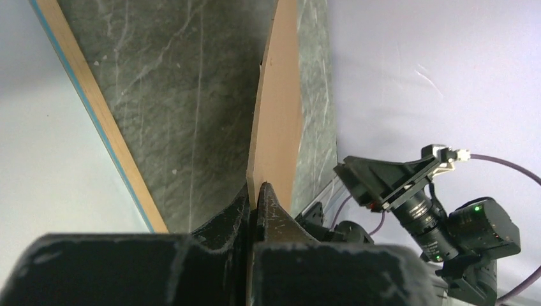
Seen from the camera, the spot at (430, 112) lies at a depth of 25.1 inches.
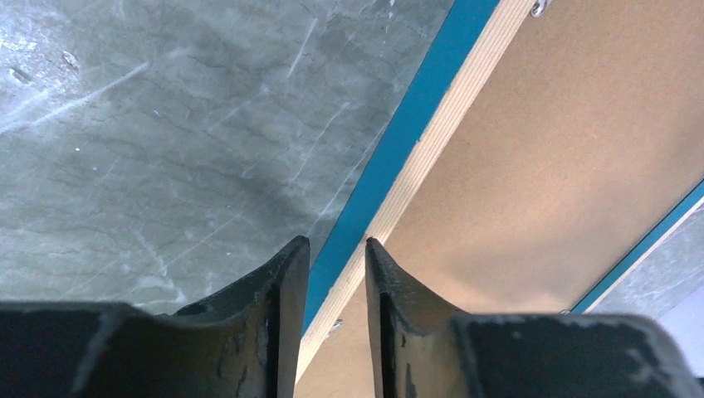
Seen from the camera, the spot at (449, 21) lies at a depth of 5.2 inches.
